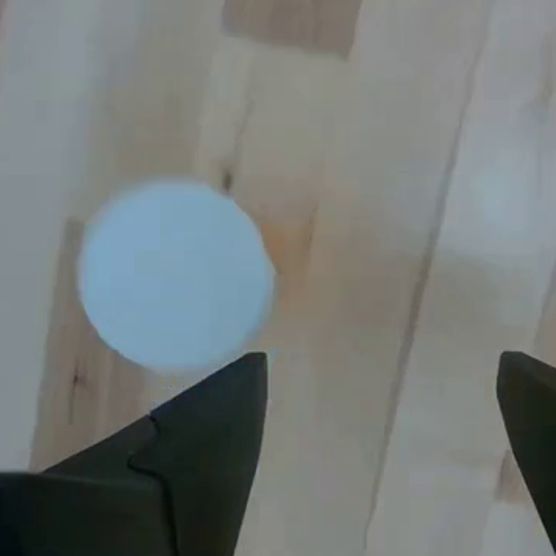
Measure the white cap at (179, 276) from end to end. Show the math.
Physical size ~ 4.6 cm
Edges: (77, 276), (274, 276)
Size in the image = 274 - 77 = 197 px
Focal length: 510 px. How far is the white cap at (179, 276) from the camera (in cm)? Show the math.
Depth = focal length * physical size / size in the image = 510 * 4.6 / 197 = 11.9 cm
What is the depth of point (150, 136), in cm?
17.9
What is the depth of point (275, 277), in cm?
18.4
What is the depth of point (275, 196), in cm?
18.1
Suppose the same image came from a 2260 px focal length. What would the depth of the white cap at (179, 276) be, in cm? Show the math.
Depth = focal length * physical size / size in the image = 2260 * 4.6 / 197 = 52.8 cm
